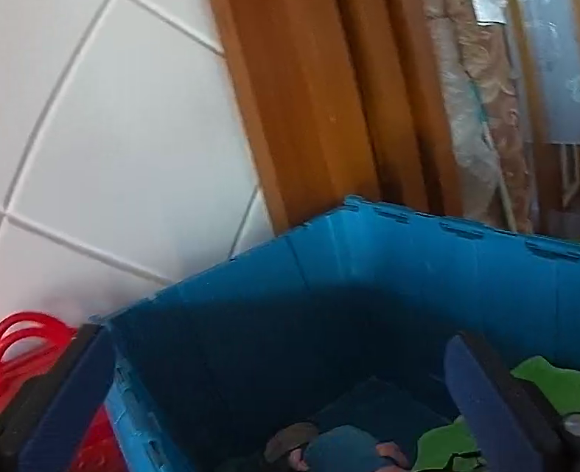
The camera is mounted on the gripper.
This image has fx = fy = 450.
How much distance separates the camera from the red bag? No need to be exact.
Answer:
Relative to the camera, the red bag sits at a depth of 55 cm.
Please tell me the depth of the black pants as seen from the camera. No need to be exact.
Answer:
I can't find the black pants in this picture.
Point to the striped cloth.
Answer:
I can't spot any striped cloth.
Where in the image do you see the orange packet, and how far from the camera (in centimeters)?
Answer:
I can't spot any orange packet.
